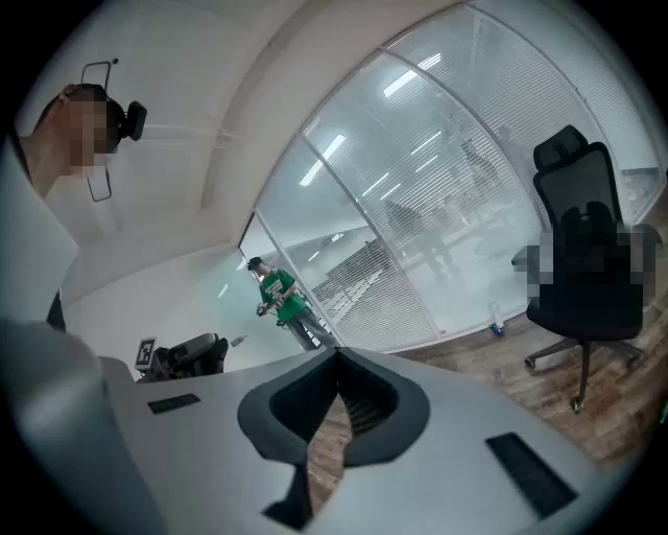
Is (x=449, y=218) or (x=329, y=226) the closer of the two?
(x=449, y=218)

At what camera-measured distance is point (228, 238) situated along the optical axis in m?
2.256

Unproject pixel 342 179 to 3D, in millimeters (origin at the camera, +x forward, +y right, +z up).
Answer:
(1076, 49, 644)

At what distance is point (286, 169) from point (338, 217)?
2.359ft

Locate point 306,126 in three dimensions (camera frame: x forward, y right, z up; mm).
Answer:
(1057, -251, 1172)

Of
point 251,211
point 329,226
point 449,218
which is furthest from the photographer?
point 251,211

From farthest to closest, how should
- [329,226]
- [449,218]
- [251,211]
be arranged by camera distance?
[251,211], [329,226], [449,218]

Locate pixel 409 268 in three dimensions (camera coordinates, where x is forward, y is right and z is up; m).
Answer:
(1.044, 0.514, -0.011)

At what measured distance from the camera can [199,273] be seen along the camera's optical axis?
1817mm

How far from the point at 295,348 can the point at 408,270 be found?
1860mm

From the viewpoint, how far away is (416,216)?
91.0 centimetres

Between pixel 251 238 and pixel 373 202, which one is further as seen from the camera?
pixel 251 238

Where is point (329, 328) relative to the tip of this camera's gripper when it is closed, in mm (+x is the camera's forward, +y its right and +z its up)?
(1598, -70, -647)

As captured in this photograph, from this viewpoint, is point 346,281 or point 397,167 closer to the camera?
point 397,167

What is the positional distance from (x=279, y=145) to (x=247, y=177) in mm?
640

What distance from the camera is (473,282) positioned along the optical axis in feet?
2.737

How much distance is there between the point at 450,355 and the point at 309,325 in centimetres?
145.8

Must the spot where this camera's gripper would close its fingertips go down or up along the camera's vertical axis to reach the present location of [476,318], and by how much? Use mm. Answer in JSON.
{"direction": "down", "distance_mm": 318}

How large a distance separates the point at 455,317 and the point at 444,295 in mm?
207

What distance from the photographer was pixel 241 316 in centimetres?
189.2

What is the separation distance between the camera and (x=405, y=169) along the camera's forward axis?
844 mm

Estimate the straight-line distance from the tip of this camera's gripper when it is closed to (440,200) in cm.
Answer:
103.9

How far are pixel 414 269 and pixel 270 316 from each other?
1.945 meters

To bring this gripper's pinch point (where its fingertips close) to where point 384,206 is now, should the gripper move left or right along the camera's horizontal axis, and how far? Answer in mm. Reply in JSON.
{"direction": "right", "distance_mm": 332}

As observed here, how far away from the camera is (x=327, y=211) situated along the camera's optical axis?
124.0cm

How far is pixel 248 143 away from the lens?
1.434m

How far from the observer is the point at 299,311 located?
1.806 metres
